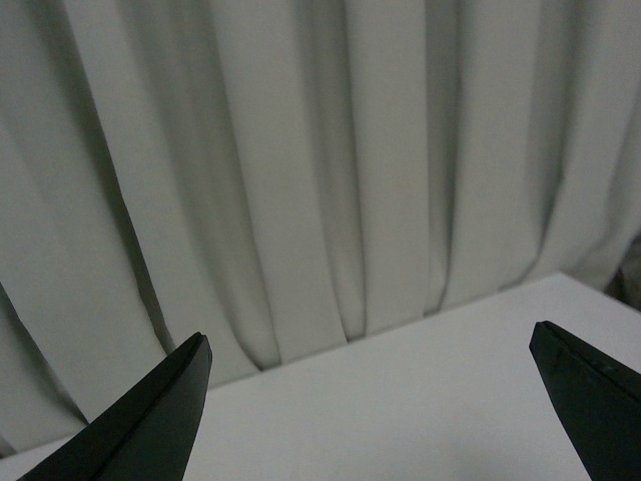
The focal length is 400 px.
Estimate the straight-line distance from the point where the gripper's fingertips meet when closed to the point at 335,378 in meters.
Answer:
0.43

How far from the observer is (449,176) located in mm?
526

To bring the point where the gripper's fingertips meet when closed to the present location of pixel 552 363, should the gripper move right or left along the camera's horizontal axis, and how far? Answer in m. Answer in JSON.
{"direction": "right", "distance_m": 0.046}

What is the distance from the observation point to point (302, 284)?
497mm

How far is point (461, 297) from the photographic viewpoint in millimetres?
599

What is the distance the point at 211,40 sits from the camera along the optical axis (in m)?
0.37

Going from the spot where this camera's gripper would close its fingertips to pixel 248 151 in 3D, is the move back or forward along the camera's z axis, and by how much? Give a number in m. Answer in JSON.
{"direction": "forward", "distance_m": 0.299}

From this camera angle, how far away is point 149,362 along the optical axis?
0.48 m

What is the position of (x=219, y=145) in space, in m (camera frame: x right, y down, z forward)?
(-0.107, -0.105, 0.420)

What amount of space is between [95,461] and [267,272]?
16.25 inches

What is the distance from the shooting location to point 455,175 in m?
0.51

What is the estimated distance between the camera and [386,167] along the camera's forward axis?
1.527 feet

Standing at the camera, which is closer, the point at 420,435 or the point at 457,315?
the point at 420,435

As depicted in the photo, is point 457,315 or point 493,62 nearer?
point 493,62

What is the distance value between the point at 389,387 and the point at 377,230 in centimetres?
19.1

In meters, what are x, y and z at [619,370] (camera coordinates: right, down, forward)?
(0.059, 0.025, 0.077)

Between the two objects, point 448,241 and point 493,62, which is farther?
point 448,241

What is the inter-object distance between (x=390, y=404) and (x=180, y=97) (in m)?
0.39

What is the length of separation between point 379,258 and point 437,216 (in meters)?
0.10

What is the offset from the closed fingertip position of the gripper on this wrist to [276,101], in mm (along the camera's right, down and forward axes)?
(-50, -162, 285)

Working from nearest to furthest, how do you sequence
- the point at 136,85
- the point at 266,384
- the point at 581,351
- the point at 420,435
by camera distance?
the point at 581,351
the point at 136,85
the point at 420,435
the point at 266,384

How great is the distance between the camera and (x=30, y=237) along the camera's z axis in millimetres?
366

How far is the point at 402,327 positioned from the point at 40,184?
0.47 meters

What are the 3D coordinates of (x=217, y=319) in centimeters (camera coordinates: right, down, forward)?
(-12.4, 8.9, 47.9)

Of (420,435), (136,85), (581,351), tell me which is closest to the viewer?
(581,351)

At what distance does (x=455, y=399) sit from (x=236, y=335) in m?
0.28

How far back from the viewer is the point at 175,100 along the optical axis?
14.89 inches
